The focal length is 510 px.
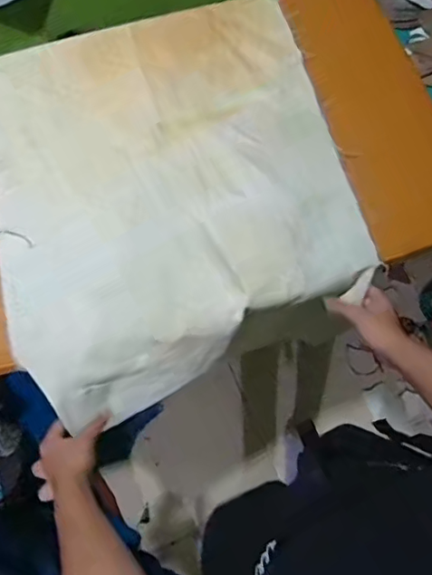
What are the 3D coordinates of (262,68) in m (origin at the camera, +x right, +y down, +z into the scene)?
(0.070, -0.333, 0.745)

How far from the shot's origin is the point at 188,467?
1.313m

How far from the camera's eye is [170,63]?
2.487ft

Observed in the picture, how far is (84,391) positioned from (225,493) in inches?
30.13

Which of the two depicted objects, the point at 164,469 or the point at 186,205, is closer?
the point at 186,205

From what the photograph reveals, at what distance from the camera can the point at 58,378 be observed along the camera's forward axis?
0.653m

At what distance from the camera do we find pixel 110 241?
68.4cm

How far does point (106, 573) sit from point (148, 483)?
34.32 inches

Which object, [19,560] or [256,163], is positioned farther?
[19,560]

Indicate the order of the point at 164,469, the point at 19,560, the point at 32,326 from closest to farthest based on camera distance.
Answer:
the point at 32,326 < the point at 19,560 < the point at 164,469

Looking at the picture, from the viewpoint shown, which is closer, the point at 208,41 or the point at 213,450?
the point at 208,41

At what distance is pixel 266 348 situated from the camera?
52.54 inches

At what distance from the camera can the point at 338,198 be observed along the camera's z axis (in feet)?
2.266

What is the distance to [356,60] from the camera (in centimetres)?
70.9

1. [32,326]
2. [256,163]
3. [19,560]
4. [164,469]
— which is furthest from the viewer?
[164,469]

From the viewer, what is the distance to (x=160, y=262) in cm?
68.0

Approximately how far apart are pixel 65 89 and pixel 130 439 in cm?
86.1

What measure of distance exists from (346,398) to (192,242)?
2.610 feet

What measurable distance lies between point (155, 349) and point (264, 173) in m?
0.283

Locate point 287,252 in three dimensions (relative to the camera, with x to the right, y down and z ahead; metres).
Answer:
(0.095, -0.048, 0.678)

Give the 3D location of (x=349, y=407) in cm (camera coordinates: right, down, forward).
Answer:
(33.3, 29.6, 130.5)

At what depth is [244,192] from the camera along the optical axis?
70.5 centimetres

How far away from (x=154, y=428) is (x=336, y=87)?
93.6 centimetres
